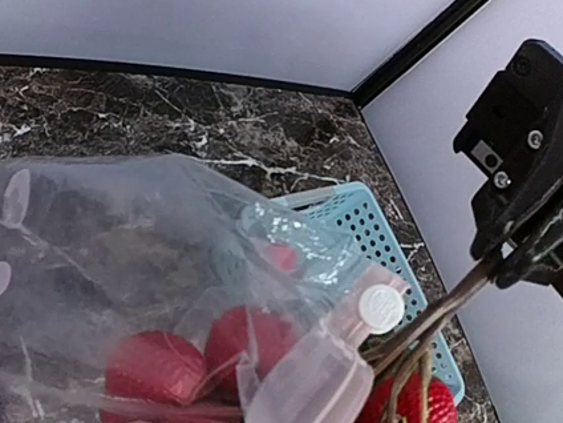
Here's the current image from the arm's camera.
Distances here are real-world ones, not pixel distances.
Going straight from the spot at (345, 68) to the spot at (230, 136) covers 31.9 cm.
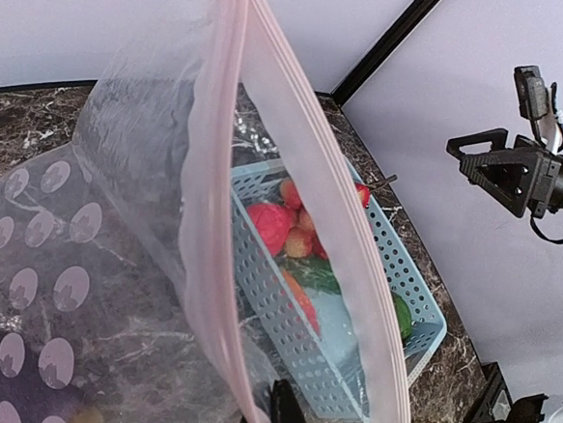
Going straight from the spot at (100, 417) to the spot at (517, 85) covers 51.8 cm.
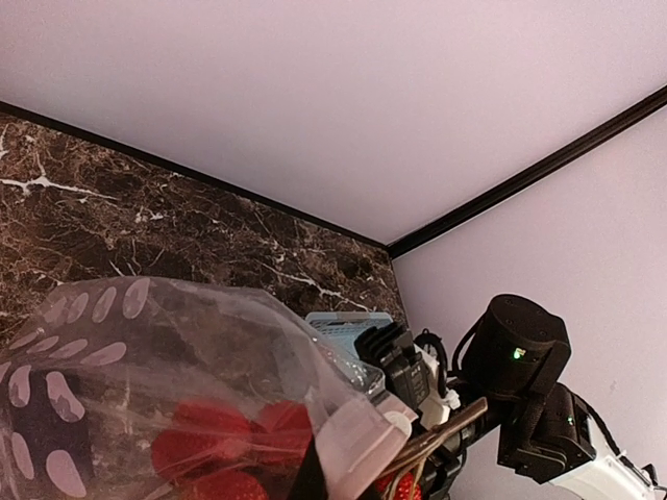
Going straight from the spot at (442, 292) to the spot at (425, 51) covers 58.1 cm.
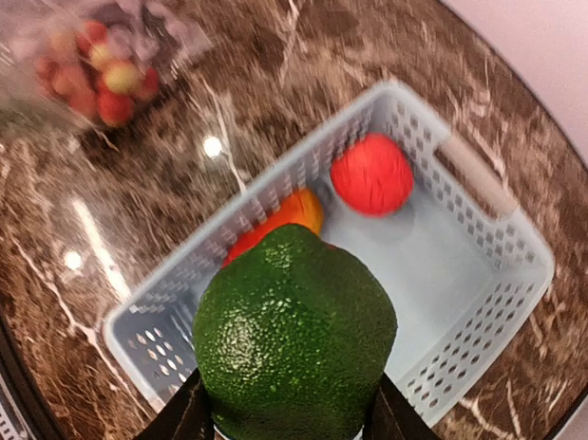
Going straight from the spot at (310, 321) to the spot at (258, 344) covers 1.3 cm.
